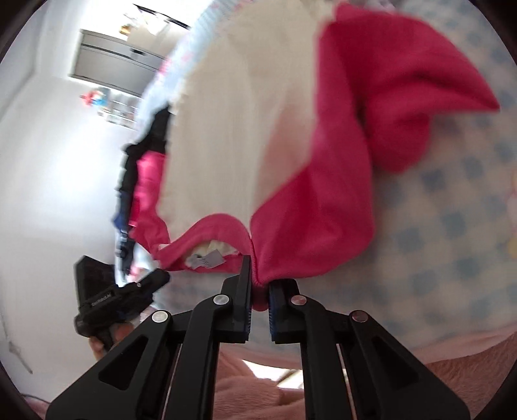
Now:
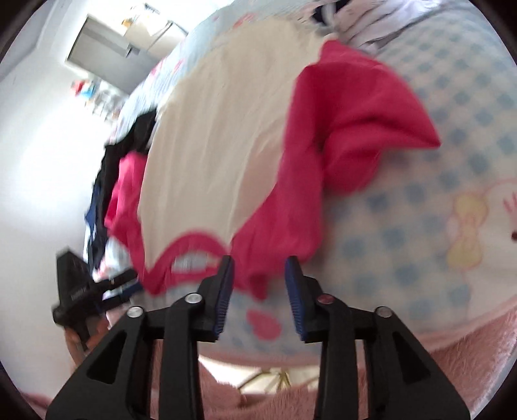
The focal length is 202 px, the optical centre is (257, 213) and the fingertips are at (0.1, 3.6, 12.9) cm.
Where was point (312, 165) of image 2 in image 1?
[352, 135]
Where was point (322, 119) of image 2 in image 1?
[356, 83]
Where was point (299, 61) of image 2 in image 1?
[313, 27]
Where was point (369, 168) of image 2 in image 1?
[421, 139]
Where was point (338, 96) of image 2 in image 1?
[370, 55]
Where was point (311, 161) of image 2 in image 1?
[349, 131]
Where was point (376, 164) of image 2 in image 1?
[428, 134]
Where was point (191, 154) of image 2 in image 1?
[209, 141]
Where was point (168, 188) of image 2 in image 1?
[188, 180]
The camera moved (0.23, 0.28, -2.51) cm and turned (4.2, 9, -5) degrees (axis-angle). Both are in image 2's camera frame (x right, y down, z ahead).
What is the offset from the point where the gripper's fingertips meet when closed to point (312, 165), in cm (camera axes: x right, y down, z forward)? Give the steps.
In image 1: (352, 135)
Lens distortion: too large to triangulate
Depth ≈ 13.0 cm
Right of the camera ≈ 3.7 cm
Down from the camera ≈ -3.3 cm
Offset = (right, down, depth) - fingertips = (3.7, -3.3, 13.0) - (0.1, 3.6, 12.9) = (3.6, -6.9, 0.1) cm
Is that point where the fingertips would close? no
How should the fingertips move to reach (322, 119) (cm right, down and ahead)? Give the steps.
In image 1: (356, 83)
Lens distortion: too large to triangulate
Depth ≈ 13.7 cm
Right of the camera ≈ 4.9 cm
Down from the camera ≈ -7.2 cm
Offset = (right, down, depth) - fingertips = (4.9, -7.2, 13.7) - (0.1, 3.6, 12.9) = (4.8, -10.8, 0.8) cm
Is that point where the fingertips would close? no
